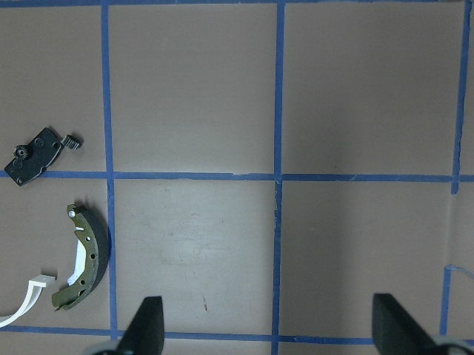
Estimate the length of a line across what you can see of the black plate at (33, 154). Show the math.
Real size ≈ 9.1 cm
Edges: (8, 175), (61, 137)
Apparent size = sqrt((61 - 8)^2 + (175 - 137)^2) = 65 px
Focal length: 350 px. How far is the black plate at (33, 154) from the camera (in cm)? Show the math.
Depth = focal length * real size / apparent size = 350 * 9.1 / 65 = 49.0 cm
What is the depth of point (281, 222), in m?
0.487
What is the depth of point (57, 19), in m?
0.458
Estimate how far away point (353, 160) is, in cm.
47.1
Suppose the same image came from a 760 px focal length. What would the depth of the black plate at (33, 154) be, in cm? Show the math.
Depth = focal length * real size / apparent size = 760 * 9.1 / 65 = 106.4 cm
